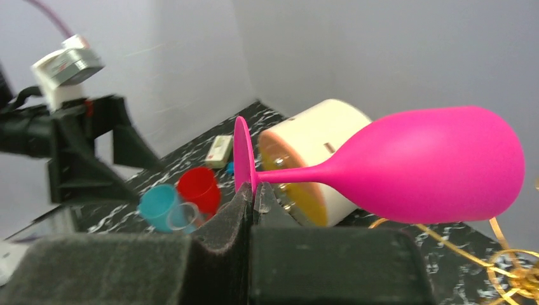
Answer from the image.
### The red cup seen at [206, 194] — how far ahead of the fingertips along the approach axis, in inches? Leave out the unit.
8.8

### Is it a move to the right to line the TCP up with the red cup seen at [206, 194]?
no

